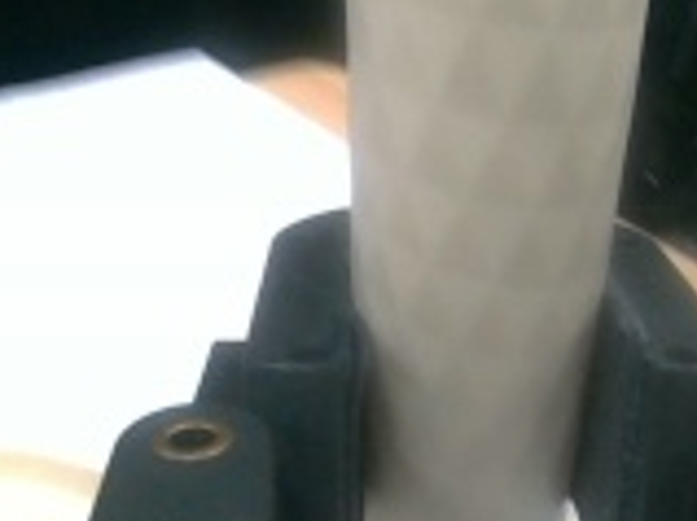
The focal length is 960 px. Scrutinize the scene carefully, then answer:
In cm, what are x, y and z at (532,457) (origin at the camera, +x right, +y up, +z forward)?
(1.7, -1.8, 8.9)

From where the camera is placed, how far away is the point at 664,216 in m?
1.807

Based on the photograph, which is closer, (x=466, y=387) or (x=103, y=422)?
(x=466, y=387)

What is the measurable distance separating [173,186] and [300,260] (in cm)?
35.7

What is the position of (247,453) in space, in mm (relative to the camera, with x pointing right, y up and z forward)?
(-7, -14, 70)

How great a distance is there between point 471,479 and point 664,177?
1.796 metres

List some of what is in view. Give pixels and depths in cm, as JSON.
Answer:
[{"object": "pale brush handle", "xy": [484, 181], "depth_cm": 7.3}]

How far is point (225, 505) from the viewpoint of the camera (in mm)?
64

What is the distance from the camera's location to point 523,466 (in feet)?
0.292

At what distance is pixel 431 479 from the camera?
0.293 ft

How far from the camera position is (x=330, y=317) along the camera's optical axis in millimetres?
85

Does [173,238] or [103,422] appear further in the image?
[173,238]

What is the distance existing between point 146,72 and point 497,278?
498mm

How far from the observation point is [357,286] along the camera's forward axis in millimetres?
87

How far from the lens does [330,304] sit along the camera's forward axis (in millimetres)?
87

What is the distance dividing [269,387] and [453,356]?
0.053 feet

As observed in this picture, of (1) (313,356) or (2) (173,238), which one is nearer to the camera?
(1) (313,356)

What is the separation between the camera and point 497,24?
67 millimetres
